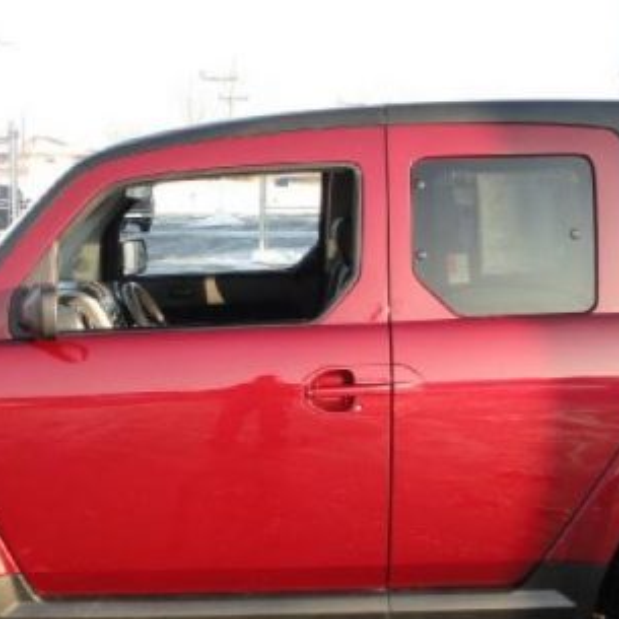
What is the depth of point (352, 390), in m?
3.10
